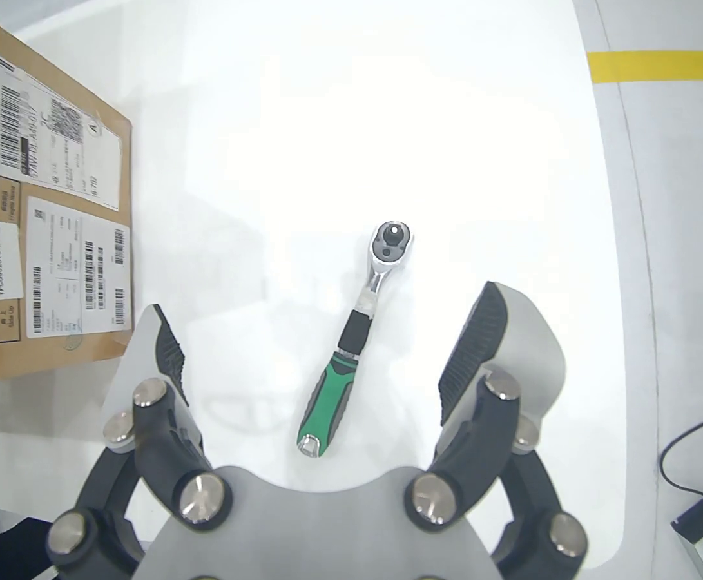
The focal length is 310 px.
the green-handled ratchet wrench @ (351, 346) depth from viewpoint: 25.2 centimeters
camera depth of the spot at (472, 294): 25.7 centimeters
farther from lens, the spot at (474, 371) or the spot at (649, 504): the spot at (649, 504)
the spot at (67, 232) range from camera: 21.8 centimeters
